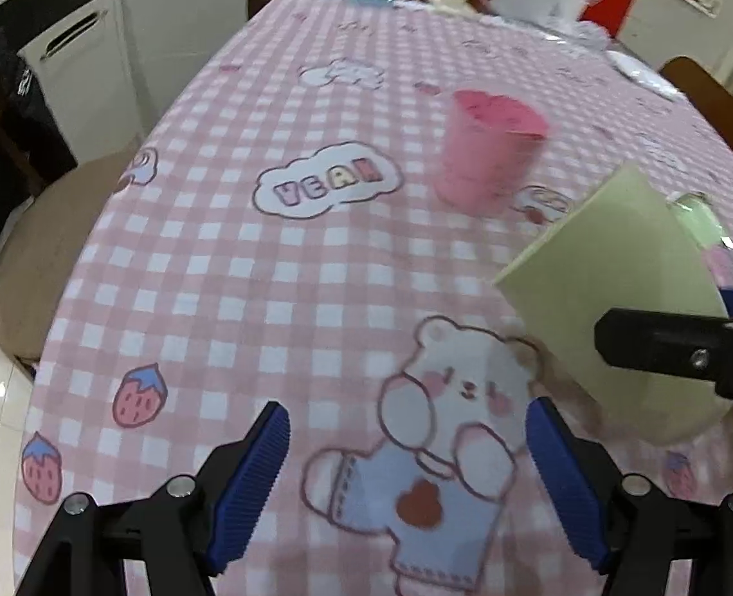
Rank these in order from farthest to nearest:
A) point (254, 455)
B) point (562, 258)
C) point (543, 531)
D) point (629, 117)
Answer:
point (629, 117) → point (543, 531) → point (562, 258) → point (254, 455)

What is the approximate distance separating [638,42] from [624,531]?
4.816 ft

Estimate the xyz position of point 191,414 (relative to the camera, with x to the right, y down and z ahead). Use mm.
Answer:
(-75, 49, 153)

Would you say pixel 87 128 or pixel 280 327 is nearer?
pixel 280 327

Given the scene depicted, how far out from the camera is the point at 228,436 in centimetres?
15.1

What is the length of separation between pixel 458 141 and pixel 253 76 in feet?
0.721

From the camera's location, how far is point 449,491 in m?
0.148

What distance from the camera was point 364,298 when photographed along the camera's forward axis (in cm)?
19.5

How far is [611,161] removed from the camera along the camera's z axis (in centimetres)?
31.3

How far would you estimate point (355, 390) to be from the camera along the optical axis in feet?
0.554

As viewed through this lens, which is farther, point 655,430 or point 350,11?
point 350,11

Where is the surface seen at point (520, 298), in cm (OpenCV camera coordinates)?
(5.4, 0.0, 13.1)

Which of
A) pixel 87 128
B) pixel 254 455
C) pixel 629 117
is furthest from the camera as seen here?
pixel 87 128

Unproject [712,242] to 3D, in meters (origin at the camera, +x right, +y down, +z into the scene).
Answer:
(0.211, -0.036, 0.173)

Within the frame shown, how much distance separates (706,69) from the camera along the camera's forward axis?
85.9cm

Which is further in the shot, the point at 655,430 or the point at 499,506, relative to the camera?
the point at 499,506

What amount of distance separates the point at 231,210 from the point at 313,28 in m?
0.324

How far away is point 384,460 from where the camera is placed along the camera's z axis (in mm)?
153

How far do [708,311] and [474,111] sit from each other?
0.173m

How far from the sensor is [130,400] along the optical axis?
0.151 metres

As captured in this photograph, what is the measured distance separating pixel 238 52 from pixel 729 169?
70.7cm

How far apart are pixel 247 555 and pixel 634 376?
6.32 inches

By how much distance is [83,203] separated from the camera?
615 millimetres
